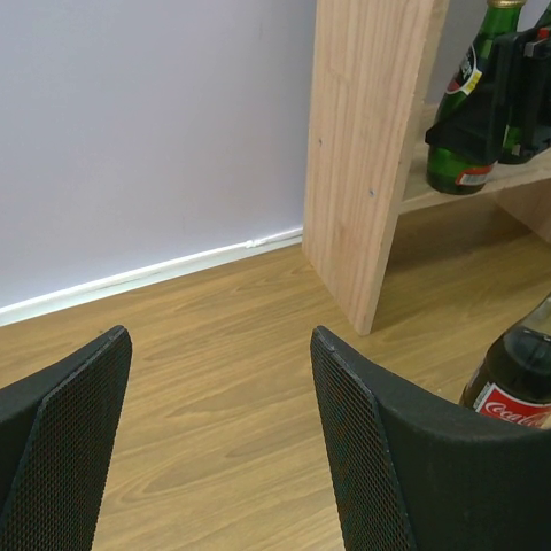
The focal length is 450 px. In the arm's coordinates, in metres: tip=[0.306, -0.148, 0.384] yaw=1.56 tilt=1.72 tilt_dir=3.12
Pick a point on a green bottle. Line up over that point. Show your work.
Green bottle: pixel (507, 155)
Where the gripper would land: below the image
Offset right in the image ≈ 0.246 m
Offset up in the image ≈ 0.274 m
Image right, in the arm's axes = (cos(yaw), sin(yaw)) = (cos(1.56), sin(1.56)) = (0.011, 1.000)
Image up, in the arm's axes = (-sin(yaw), cos(yaw)) = (-1.000, 0.011)
Move = offset right × image right + offset up × image up = 0.246 × (0.011, 1.000) + 0.274 × (-1.000, 0.011) = (-0.271, 0.249) m
New position = tip + move = (0.306, -0.148) + (-0.271, 0.249) = (0.035, 0.101) m
Distance to move = √((-0.271)² + 0.249²) = 0.368 m
Already lined up (within 0.02 m)? 0.368 ≥ 0.02, so no
